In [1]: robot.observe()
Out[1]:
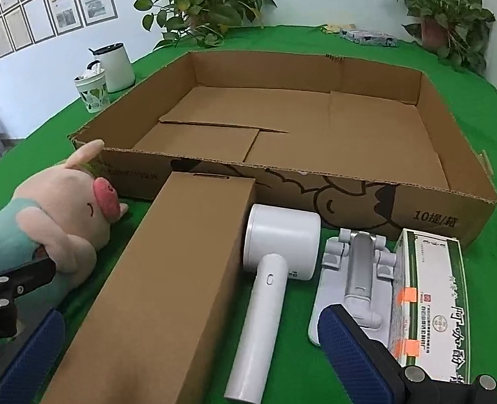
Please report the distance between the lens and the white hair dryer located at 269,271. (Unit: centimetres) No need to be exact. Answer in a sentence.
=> The distance from the camera to the white hair dryer located at 269,271 is 23 centimeters.
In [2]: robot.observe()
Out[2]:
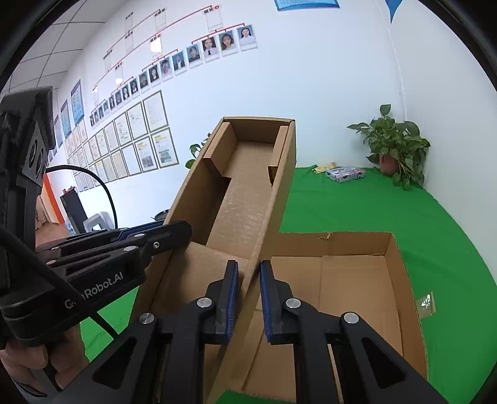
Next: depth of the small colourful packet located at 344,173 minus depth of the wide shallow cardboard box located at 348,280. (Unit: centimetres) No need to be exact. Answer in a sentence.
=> Taking the wide shallow cardboard box located at 348,280 as the reference, the small colourful packet located at 344,173 is farther away by 52 centimeters.
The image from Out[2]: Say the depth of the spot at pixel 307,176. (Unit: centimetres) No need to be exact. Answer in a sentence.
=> The spot at pixel 307,176 lies at roughly 103 centimeters from the camera.
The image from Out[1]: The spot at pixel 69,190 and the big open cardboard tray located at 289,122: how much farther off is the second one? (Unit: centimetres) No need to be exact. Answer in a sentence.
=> How much farther the big open cardboard tray located at 289,122 is than the spot at pixel 69,190 from the camera: 23 centimeters.
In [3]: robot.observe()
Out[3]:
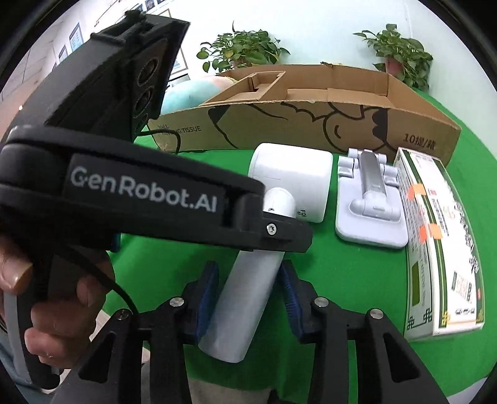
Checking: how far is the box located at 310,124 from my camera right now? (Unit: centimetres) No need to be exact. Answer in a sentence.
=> Relative to the camera, the box located at 310,124 sits at a depth of 15 centimeters.
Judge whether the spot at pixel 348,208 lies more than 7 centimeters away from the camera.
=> Yep
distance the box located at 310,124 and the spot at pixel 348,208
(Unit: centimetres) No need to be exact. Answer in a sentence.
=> The actual distance between the box located at 310,124 and the spot at pixel 348,208 is close to 8 centimeters.
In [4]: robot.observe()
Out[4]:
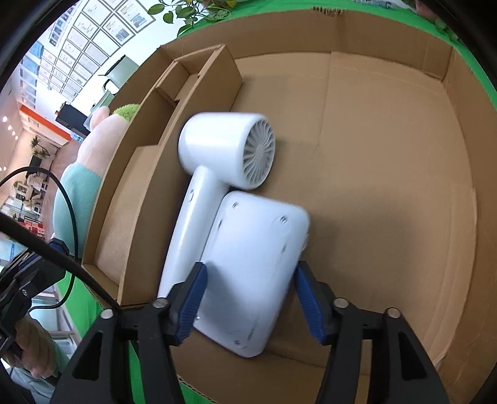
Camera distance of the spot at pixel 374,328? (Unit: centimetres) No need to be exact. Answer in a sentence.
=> The spot at pixel 374,328 appears at a camera distance of 6 centimeters.
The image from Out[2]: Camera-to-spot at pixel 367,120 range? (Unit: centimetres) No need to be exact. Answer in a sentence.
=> The camera sees the spot at pixel 367,120 at a depth of 89 centimeters.
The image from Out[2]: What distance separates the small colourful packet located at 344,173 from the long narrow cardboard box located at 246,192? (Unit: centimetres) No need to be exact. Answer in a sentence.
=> distance from the small colourful packet located at 344,173 to the long narrow cardboard box located at 246,192 is roughly 91 centimeters
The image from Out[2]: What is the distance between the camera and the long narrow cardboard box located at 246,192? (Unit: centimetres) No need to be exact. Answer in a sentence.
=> The distance from the camera to the long narrow cardboard box located at 246,192 comes out to 17 centimeters.
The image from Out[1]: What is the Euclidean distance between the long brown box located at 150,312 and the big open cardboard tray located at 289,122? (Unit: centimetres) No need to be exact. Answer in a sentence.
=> The long brown box located at 150,312 and the big open cardboard tray located at 289,122 sit about 37 centimeters from each other.
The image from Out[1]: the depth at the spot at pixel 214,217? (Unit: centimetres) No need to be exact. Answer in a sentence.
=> In camera coordinates, the spot at pixel 214,217 has a depth of 24 centimeters.
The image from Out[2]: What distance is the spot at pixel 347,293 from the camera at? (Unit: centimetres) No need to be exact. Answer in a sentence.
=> Looking through the camera, the spot at pixel 347,293 is about 35 centimeters away.
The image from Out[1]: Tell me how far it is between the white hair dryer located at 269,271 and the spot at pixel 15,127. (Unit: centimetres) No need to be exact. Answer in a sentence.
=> Between the white hair dryer located at 269,271 and the spot at pixel 15,127, the distance is 288 centimeters.
